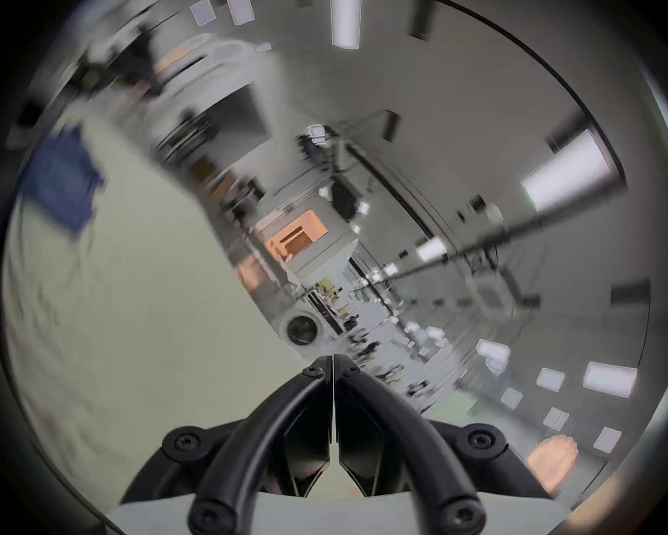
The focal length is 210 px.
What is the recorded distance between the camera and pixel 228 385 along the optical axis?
17.81 inches

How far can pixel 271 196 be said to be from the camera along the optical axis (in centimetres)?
673.3

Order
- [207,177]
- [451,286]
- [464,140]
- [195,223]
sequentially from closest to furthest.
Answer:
[195,223] → [464,140] → [207,177] → [451,286]

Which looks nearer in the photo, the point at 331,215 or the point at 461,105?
the point at 461,105

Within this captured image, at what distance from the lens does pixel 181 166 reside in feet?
11.681

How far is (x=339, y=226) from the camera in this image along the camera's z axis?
753.4cm

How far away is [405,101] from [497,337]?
9.082 metres

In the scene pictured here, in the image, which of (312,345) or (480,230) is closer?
(312,345)

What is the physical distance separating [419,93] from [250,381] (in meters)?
5.766

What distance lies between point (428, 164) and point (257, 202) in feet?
18.277

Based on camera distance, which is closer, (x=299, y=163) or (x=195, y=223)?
(x=195, y=223)

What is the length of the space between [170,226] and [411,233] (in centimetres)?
880.9

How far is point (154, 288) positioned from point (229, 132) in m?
6.491

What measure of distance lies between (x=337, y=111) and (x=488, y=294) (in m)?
7.634

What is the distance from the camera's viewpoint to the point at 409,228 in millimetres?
8343

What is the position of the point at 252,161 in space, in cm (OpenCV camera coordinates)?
(-235.9, -305.3, 521.0)

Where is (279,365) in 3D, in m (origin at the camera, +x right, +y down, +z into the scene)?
(-0.243, 0.436, 0.845)

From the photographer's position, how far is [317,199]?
296.19 inches

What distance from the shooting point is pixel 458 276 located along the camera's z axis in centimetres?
721.6

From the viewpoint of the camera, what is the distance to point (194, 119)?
277.5 centimetres

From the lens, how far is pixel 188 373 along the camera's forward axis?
35.5 centimetres

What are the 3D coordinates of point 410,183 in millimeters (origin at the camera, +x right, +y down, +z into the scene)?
(2524, -2786, 6193)

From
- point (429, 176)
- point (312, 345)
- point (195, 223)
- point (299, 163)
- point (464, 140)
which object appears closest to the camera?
point (195, 223)
